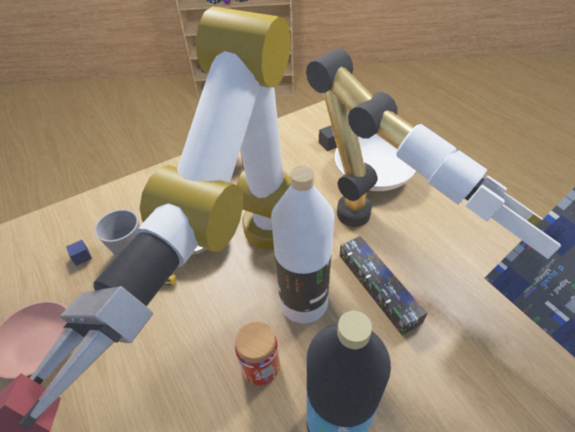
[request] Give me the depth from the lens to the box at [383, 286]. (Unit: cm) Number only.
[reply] 70.5
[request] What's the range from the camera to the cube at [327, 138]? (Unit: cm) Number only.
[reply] 98.5
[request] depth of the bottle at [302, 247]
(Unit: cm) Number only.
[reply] 54.1
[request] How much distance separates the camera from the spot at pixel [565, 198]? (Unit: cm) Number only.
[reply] 53.3
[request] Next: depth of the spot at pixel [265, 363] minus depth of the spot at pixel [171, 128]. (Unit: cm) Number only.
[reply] -199.7
